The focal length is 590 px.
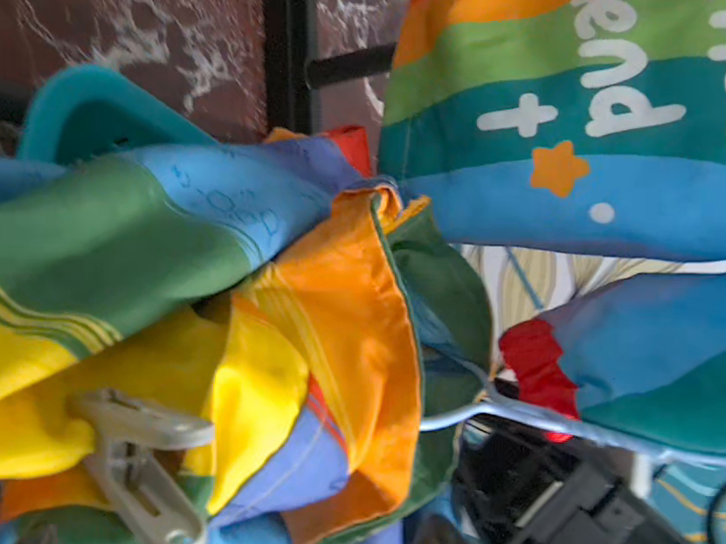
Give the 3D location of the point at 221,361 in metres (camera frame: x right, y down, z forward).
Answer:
(-0.034, 0.019, 0.137)

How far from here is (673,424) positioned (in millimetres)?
242

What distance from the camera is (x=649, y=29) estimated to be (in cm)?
25.7

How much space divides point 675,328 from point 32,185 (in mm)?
233

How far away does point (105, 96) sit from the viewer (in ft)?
0.668

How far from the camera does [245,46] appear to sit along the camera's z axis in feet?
1.543

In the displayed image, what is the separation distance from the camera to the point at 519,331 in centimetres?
28.8

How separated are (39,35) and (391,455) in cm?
27.5

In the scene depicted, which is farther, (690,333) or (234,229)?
(690,333)

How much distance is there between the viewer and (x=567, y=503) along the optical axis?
31.0cm

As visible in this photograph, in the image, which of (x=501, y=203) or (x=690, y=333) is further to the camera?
(x=501, y=203)

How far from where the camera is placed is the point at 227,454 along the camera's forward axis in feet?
0.449

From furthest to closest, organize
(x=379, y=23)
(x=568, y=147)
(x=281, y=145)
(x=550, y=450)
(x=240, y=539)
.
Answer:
(x=379, y=23) → (x=550, y=450) → (x=568, y=147) → (x=281, y=145) → (x=240, y=539)

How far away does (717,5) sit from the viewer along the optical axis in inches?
9.84

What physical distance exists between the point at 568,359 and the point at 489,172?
79 millimetres

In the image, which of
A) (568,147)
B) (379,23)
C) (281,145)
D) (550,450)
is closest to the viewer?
(281,145)

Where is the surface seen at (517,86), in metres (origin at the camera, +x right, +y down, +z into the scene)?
(0.066, -0.078, 0.274)

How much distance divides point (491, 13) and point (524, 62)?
0.099 feet

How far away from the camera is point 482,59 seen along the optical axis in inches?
11.14

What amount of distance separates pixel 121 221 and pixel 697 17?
0.232m

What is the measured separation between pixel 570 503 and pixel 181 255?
0.778ft

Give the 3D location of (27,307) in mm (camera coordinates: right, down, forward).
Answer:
(-69, 7, 110)

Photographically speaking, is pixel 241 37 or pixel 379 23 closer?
pixel 241 37
